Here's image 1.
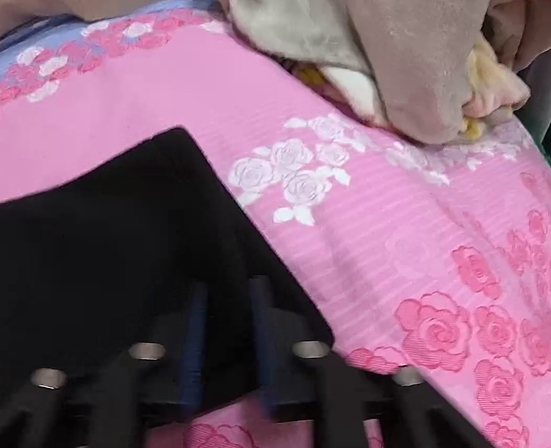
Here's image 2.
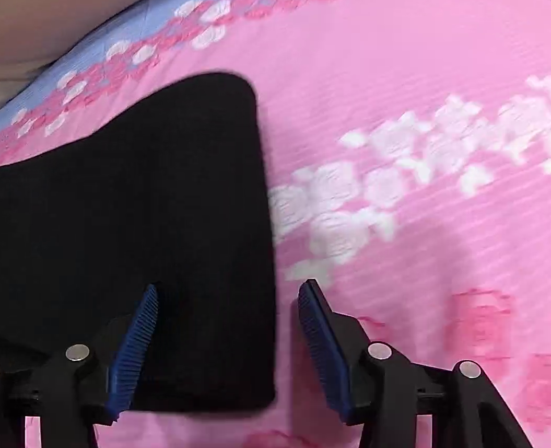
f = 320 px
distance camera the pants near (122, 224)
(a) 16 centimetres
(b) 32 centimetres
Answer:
a
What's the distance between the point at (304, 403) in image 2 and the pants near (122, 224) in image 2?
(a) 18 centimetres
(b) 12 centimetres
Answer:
b
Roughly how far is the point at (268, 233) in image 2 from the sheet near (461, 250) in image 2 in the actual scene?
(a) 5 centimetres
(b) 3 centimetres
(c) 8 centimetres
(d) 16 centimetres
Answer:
c
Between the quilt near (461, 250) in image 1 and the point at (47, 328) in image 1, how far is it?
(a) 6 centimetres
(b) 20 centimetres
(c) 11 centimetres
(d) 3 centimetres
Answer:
b
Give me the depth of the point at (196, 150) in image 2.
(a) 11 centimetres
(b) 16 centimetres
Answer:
b
